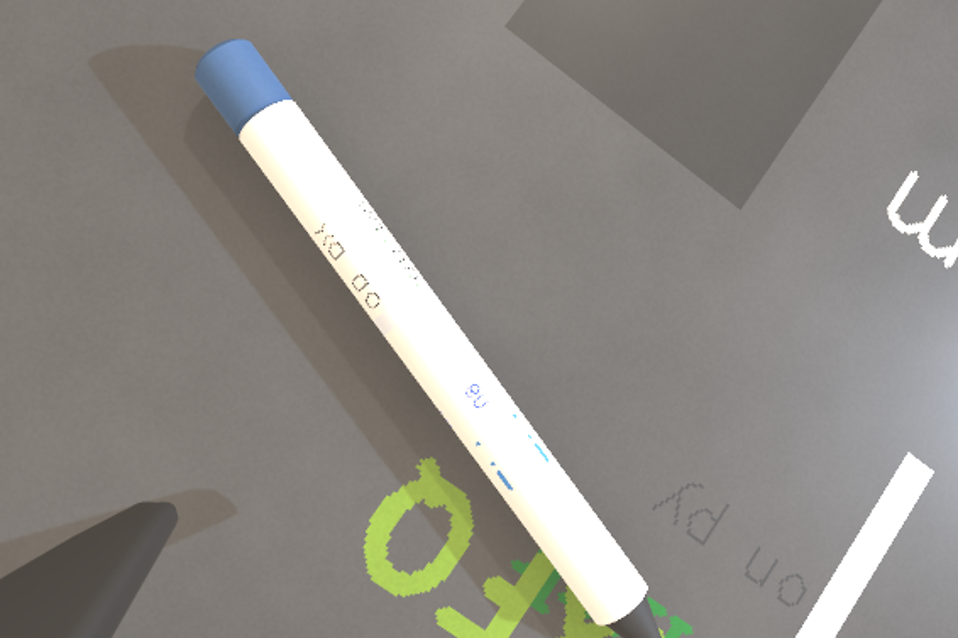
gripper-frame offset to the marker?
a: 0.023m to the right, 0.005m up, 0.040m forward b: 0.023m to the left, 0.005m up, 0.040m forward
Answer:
b
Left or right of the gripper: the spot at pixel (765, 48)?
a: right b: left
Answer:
a
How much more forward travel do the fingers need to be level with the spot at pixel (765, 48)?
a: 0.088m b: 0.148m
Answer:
a
